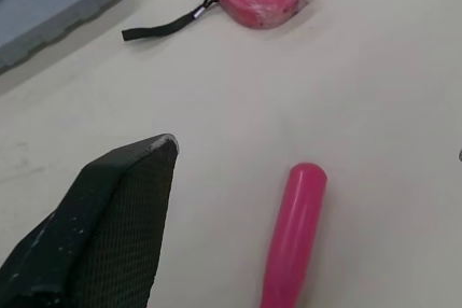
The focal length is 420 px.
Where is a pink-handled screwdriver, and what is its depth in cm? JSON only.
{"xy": [303, 198], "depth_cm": 20.5}
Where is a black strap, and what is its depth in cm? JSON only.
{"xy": [171, 27], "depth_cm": 26.6}
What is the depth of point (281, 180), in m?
0.23
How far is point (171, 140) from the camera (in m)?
0.10
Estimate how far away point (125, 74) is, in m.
0.26
